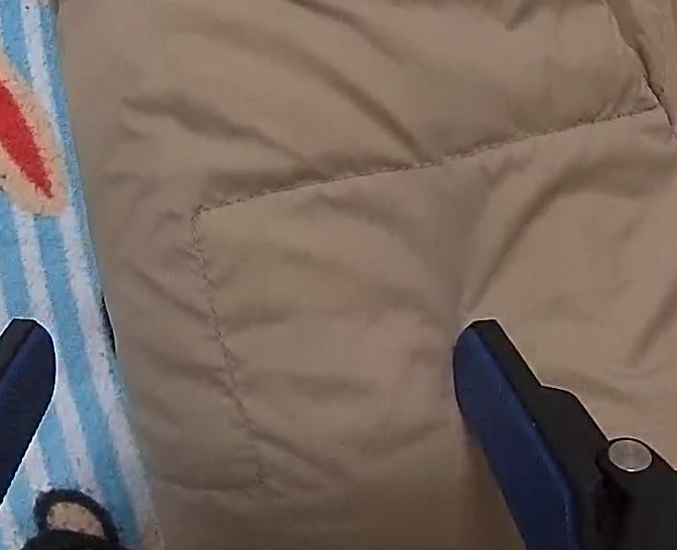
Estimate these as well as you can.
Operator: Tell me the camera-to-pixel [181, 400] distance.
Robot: 12.9cm
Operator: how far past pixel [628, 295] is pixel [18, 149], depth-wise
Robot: 5.4cm
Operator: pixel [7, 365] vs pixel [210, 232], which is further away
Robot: Pixel [210, 232]
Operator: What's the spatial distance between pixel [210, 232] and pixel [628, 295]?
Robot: 9.7cm
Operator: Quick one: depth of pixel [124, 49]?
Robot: 13.0cm
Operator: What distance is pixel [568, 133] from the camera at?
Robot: 13.7cm
